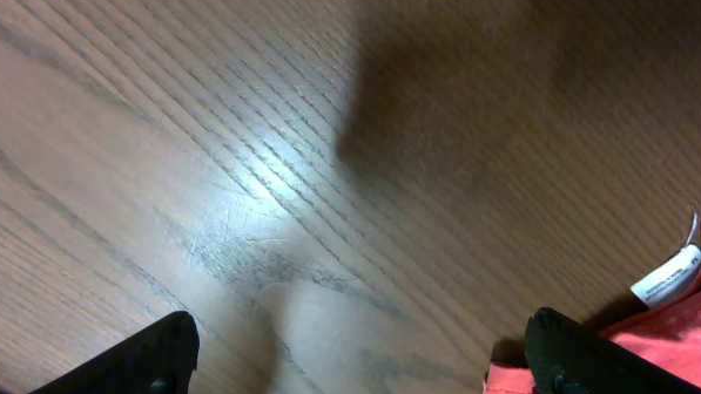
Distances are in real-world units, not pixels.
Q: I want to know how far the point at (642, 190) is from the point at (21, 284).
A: 29.8 cm.
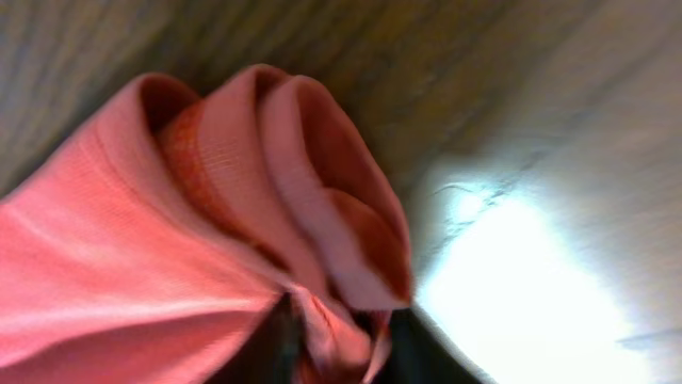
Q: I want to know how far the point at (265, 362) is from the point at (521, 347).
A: 7.5 cm.
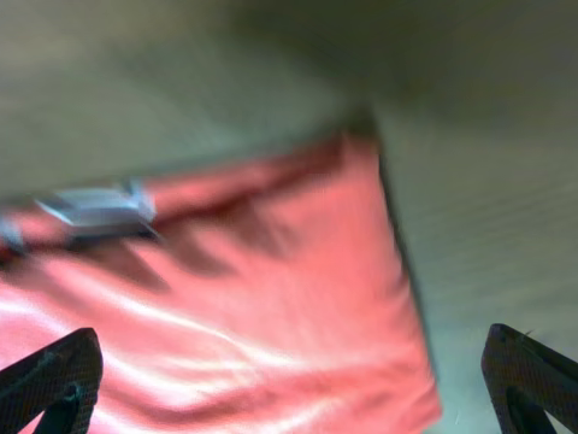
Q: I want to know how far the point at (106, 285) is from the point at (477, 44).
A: 20.2 cm.
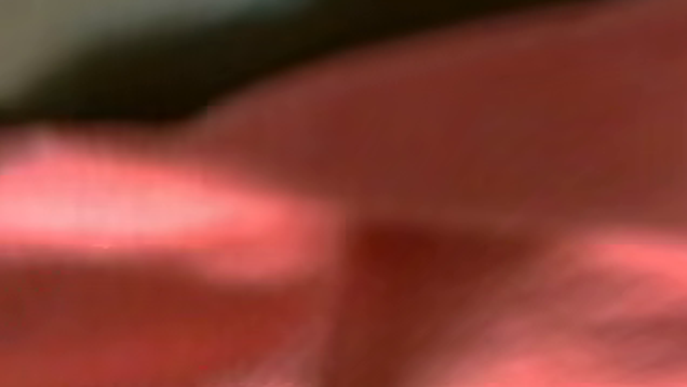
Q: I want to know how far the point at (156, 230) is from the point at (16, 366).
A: 4.9 cm.
